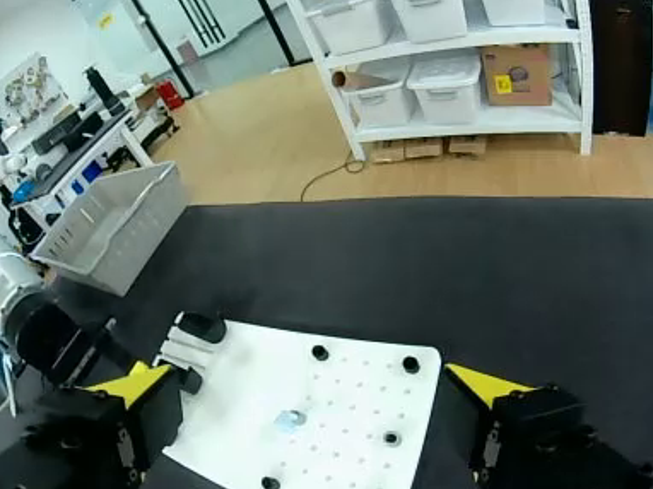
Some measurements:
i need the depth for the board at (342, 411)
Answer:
26.2 centimeters.
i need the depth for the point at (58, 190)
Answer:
139.3 centimeters.
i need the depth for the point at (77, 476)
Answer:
4.6 centimeters.
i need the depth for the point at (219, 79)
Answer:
400.1 centimeters.
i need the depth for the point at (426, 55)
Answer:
153.3 centimeters.
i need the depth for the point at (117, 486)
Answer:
5.8 centimeters.
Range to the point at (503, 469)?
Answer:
6.1 centimeters.
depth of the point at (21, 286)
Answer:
26.8 centimeters.
